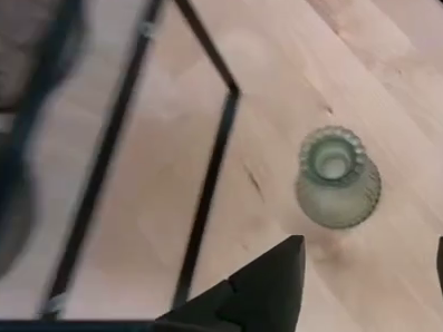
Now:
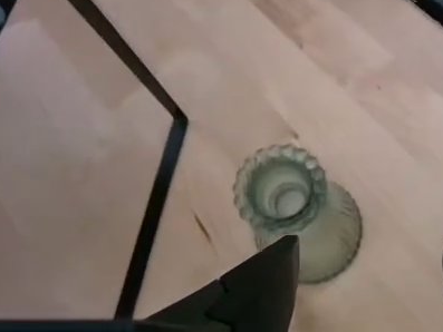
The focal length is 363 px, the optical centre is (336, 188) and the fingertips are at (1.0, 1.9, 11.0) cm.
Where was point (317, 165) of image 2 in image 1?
[359, 143]
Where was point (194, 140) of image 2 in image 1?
[245, 109]
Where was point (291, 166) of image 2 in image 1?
[340, 142]
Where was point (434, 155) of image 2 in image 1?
[440, 131]
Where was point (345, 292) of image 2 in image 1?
[366, 237]
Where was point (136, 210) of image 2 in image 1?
[200, 163]
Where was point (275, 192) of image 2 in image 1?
[323, 157]
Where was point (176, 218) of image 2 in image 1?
[232, 172]
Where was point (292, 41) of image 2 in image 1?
[330, 27]
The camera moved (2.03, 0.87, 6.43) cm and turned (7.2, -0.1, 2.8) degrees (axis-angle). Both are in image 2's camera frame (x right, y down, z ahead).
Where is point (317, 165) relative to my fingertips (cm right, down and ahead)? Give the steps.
In image 1: (359, 143)
Lens distortion: small
With the camera's turn undone = (359, 143) rotated by (-7.2, 0.1, -2.8) degrees = (358, 188)
Shift in x = 358 - 317 = 41 px
Pixels from centre = 358 - 336 = 22 px
Depth = (focal length × move right - pixels from centre × move ahead) / shift = (363 × 2.03 - 22 × 6.43) / 41 = (736.89 - 141.46) / 41 = 595.43 / 41 = 14.5 cm
Right of the camera = (x - centre x) × depth / focal length = (317 - 336) × 14.5 / 363 = -0.8 cm
Down from the camera = (y - centre y) × depth / focal length = (165 - 188) × 14.5 / 363 = -0.9 cm
From the fingertips = (right, down, depth) - fingertips = (-0.8, -0.9, 14.5) - (1.0, 1.9, 11.0) = (-1.8, -2.8, 3.5) cm
Between the fingers? no
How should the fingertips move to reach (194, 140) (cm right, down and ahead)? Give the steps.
In image 1: (245, 109)
Lens distortion: small
With the camera's turn undone = (245, 109) rotated by (-7.2, 0.1, -2.8) degrees = (245, 160)
Shift in x = 245 - 194 = 51 px
Pixels from centre = 245 - 336 = -91 px
Depth = (focal length × move right - pixels from centre × move ahead) / shift = (363 × 2.03 - (-91) × 6.43) / 51 = (736.89 - (-585.13)) / 51 = 1322.02 / 51 = 25.9 cm
Right of the camera = (x - centre x) × depth / focal length = (194 - 336) × 25.9 / 363 = -10.1 cm
Down from the camera = (y - centre y) × depth / focal length = (140 - 188) × 25.9 / 363 = -3.4 cm
From the fingertips = (right, down, depth) - fingertips = (-10.1, -3.4, 25.9) - (1.0, 1.9, 11.0) = (-11.1, -5.3, 14.9) cm
Between the fingers? no
